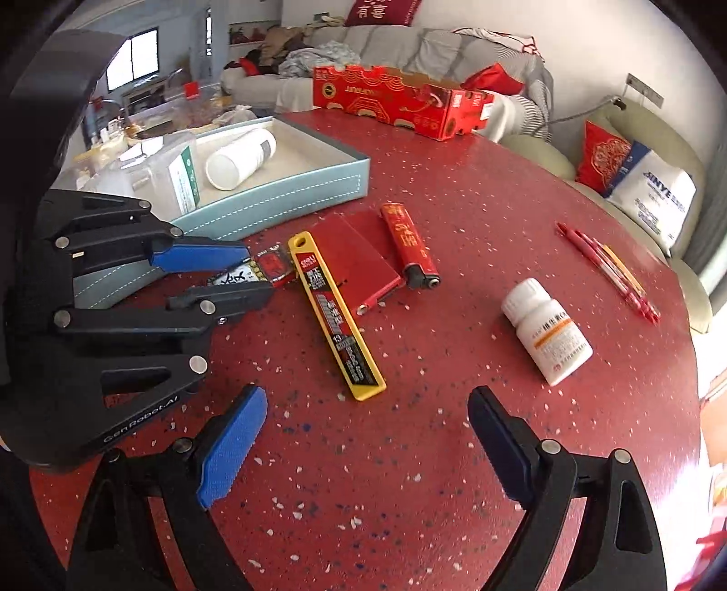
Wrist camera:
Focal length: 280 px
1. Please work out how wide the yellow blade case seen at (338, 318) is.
approx. 1.5cm
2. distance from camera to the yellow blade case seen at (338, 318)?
approx. 13.1cm
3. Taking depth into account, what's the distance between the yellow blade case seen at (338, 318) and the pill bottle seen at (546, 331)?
approx. 10.8cm
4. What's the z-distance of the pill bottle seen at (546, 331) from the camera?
approx. 12.6cm
